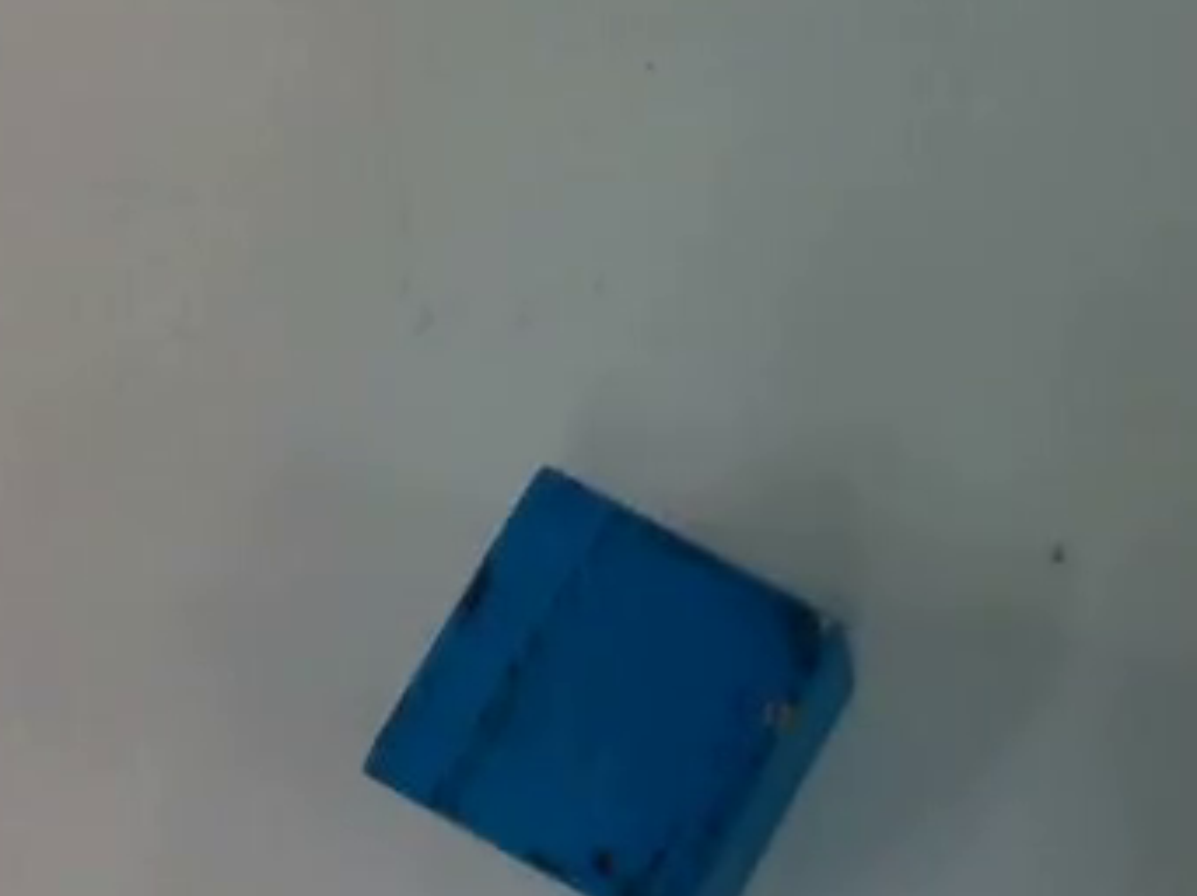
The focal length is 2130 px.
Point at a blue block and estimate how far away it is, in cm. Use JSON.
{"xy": [624, 701], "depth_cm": 28.8}
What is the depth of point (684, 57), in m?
0.362
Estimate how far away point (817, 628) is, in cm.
28.9
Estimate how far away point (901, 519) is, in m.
0.343
